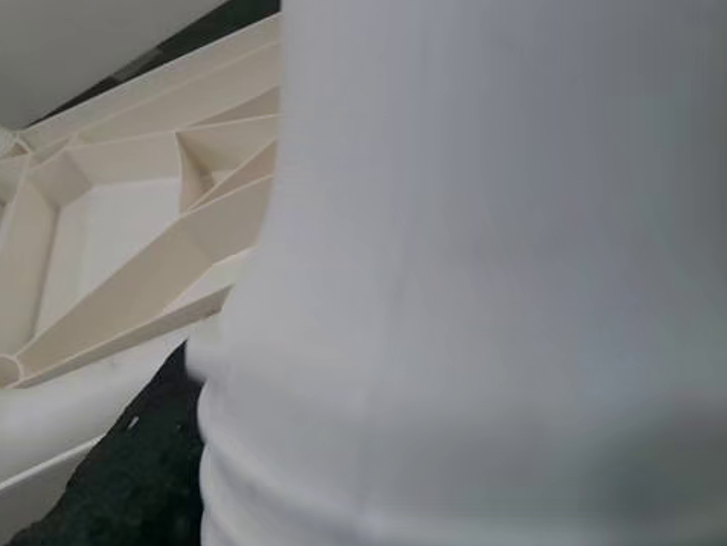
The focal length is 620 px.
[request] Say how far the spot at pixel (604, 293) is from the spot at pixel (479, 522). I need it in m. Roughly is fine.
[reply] 0.04 metres
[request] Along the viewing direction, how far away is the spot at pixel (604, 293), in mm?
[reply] 82 millimetres
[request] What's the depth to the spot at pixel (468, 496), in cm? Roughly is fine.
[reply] 6 centimetres
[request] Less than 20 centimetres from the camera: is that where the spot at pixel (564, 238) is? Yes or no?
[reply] yes
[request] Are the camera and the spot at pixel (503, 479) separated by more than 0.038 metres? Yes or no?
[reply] yes
